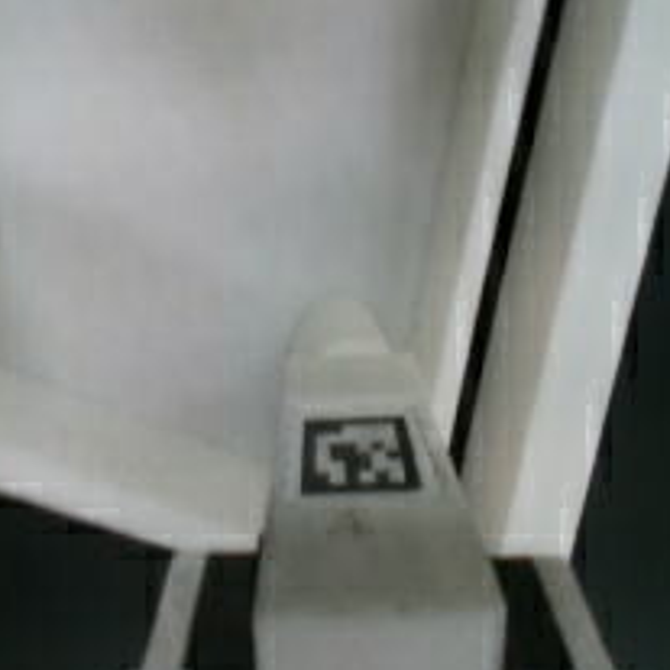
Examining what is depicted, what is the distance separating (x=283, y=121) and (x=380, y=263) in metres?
0.04

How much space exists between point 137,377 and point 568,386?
0.393ft

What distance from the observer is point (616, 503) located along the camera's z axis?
17.8 cm

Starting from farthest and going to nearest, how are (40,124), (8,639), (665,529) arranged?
1. (665,529)
2. (8,639)
3. (40,124)

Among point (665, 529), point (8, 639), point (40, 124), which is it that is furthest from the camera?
point (665, 529)

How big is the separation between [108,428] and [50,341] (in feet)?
0.07

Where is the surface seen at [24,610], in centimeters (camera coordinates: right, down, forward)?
(-9.7, 4.8, 16.1)

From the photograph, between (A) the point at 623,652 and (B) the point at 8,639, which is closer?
(B) the point at 8,639

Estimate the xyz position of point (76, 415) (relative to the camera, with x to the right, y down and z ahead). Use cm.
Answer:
(-7.1, 1.3, 14.1)

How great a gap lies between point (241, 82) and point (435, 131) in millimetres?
56

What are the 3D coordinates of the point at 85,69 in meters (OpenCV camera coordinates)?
(-0.065, -0.039, 0.134)

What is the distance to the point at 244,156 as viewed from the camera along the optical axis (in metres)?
0.14

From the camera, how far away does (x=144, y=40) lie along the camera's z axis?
5.28 inches

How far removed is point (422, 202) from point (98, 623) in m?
0.13

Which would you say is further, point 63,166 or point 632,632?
point 632,632

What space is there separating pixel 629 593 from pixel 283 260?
14.2cm

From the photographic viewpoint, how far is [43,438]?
13.1 cm

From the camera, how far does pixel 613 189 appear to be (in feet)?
0.42

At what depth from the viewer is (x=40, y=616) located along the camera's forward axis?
162 millimetres

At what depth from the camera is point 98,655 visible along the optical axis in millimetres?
166

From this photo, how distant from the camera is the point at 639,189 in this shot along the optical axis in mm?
129

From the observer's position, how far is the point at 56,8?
5.14 inches

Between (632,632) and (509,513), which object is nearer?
(509,513)
